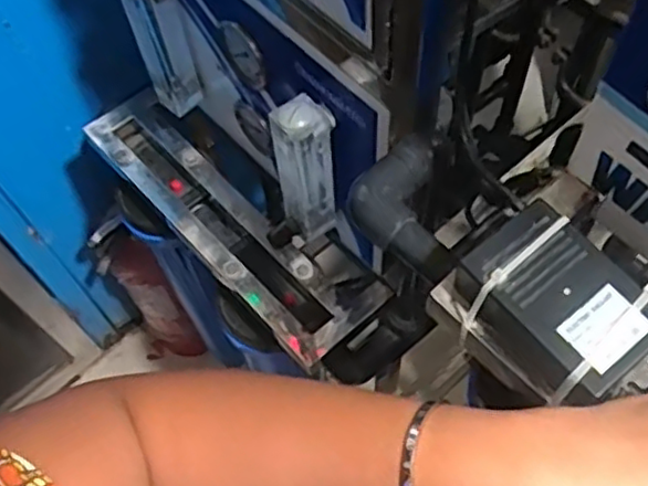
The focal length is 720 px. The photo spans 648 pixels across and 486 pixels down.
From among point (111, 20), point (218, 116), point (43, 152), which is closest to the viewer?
point (218, 116)

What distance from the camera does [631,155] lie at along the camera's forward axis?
38.2cm

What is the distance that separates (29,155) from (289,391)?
2.889ft

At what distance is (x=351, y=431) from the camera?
317 millimetres

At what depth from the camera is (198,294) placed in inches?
40.83

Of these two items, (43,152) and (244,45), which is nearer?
(244,45)

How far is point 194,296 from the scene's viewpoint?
1044 mm

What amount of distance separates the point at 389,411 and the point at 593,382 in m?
0.102

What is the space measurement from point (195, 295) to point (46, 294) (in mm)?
421

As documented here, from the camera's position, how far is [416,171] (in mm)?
486

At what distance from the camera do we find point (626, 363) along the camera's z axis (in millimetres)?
339

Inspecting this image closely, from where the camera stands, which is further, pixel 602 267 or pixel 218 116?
pixel 218 116

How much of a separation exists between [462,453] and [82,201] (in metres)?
0.993

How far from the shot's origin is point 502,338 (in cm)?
36.9

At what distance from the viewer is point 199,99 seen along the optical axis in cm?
82.3

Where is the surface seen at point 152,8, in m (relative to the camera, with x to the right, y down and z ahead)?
(-0.162, -0.223, 0.699)

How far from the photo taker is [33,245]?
1.216m

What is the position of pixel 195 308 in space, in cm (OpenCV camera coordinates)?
(-19.0, 9.8, 107.4)

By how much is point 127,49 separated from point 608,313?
822mm

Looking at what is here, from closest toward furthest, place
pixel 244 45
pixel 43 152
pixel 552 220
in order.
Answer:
pixel 552 220 → pixel 244 45 → pixel 43 152

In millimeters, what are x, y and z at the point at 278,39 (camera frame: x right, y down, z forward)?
(-38, -171, 611)

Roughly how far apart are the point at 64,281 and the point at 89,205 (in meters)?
0.199

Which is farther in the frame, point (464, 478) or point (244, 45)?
point (244, 45)
